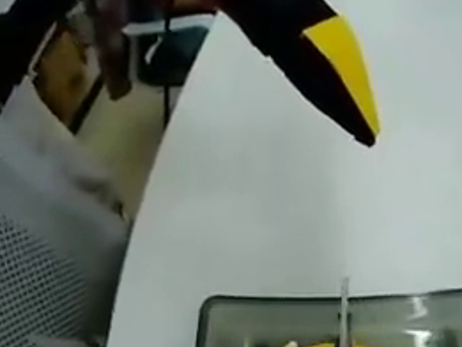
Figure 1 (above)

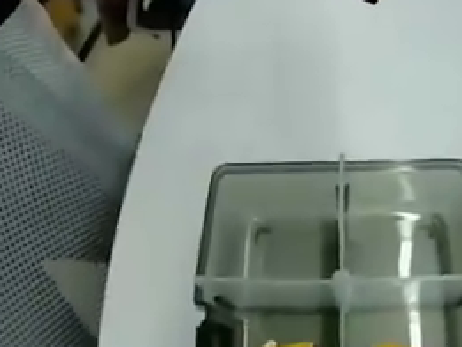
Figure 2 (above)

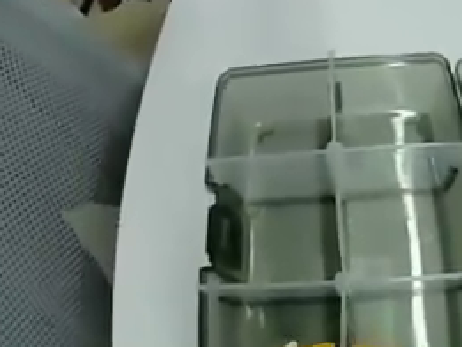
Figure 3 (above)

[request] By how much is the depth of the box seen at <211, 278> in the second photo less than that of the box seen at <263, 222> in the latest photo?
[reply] 0.059 m
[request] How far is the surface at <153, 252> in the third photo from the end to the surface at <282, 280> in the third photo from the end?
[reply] 0.085 m
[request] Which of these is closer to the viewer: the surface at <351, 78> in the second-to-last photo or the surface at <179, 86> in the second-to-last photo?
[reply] The surface at <351, 78> in the second-to-last photo
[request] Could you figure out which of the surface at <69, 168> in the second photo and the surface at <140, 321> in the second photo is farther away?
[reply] The surface at <69, 168> in the second photo
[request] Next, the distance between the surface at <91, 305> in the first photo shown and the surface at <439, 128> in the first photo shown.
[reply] 0.260 m
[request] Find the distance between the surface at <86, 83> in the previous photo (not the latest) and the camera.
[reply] 0.243 m
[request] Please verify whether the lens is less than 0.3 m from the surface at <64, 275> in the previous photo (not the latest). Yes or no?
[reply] Yes
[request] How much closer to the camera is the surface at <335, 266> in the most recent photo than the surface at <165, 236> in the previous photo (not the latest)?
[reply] 0.039 m
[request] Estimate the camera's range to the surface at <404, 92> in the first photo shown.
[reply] 0.254 m
